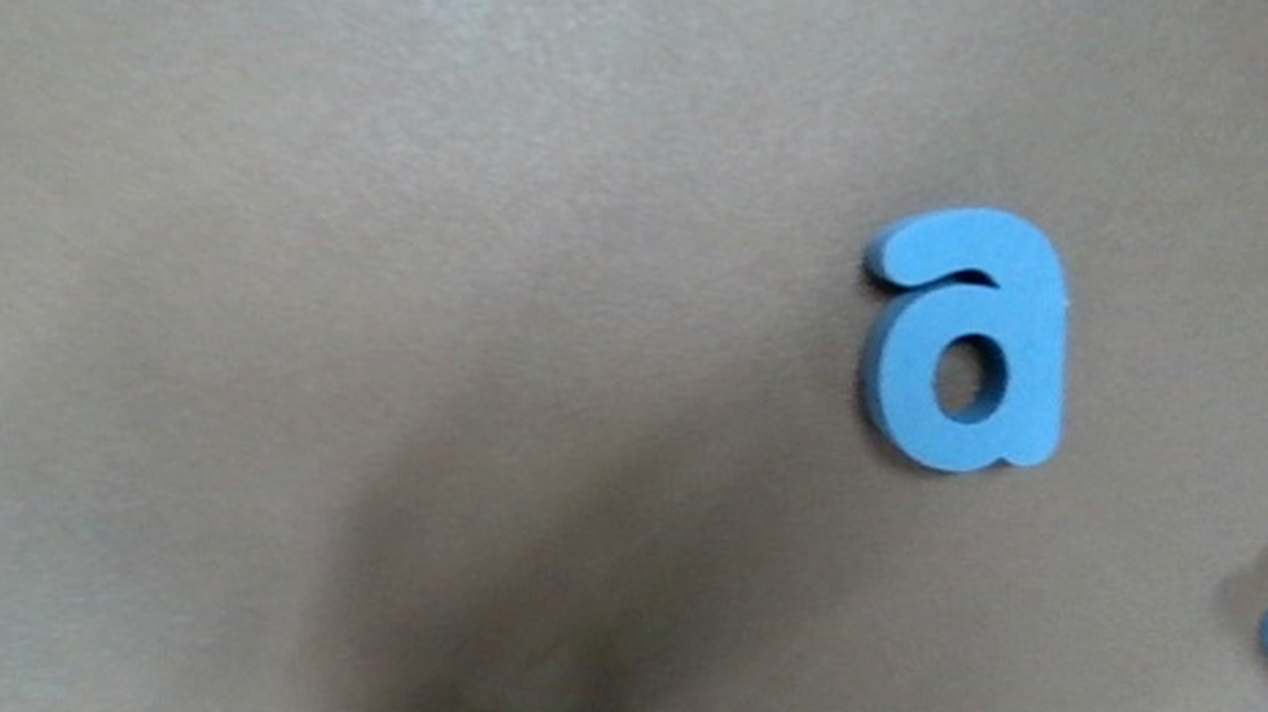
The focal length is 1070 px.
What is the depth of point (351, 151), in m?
0.134
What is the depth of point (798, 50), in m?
0.133
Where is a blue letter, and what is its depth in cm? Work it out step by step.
Location: (965, 340)
Edge pixels: (959, 473), (971, 210)
Size in the image = sqrt((971 - 959)^2 + (473 - 210)^2) = 263 px
True size: about 3.3 cm
Depth = focal length * true size / size in the image = 1070 * 3.3 / 263 = 13.4 cm
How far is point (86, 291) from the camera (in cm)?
13.7
